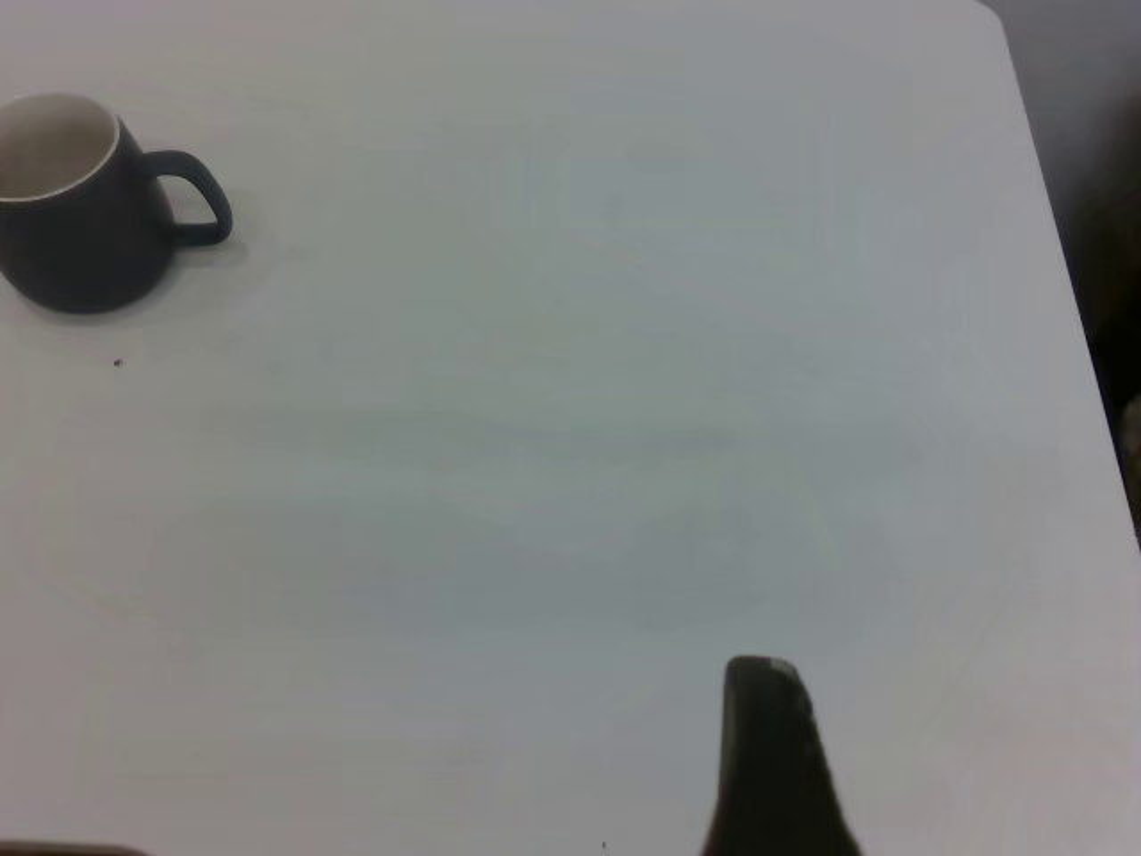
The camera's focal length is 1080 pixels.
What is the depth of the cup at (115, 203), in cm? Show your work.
True size ≈ 10.3 cm
Edge pixels: (115, 115), (115, 307)
Apparent size = 307 - 115 = 192 px
Depth = focal length * true size / apparent size = 1080 * 10.3 / 192 = 57.9 cm
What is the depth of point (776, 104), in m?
0.681
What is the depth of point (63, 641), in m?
0.495
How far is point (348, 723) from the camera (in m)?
0.474
